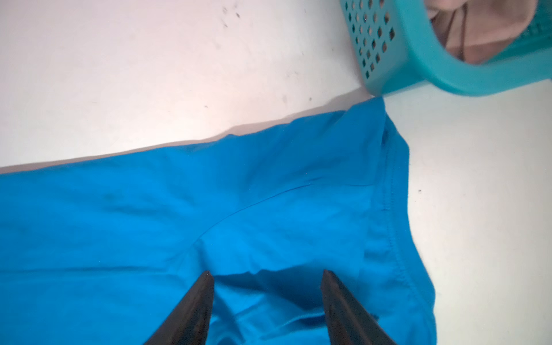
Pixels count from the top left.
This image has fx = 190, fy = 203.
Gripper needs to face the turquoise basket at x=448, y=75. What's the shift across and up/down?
The alignment correction needed for the turquoise basket at x=448, y=75 in the gripper's frame is 8.6 cm to the right and 8.5 cm up.
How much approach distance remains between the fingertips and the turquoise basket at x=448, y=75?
The forward offset of the turquoise basket at x=448, y=75 from the gripper's fingertips along the tool axis is 3.6 cm.
